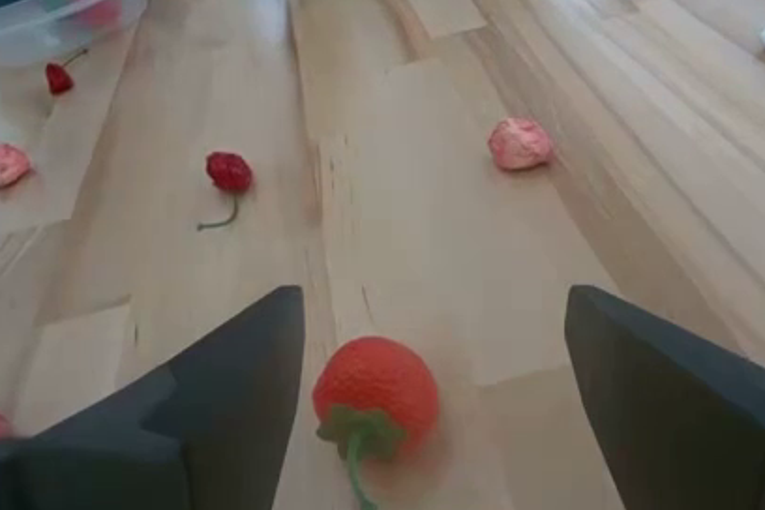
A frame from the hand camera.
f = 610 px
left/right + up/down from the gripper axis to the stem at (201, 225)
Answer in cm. 10.5 cm left, then 6.5 cm down
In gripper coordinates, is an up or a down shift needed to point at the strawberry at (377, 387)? down
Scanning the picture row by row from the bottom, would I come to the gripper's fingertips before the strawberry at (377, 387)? no
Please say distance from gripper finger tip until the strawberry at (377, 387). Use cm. 8.8 cm
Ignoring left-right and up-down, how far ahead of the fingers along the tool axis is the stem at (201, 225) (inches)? 7.5 in
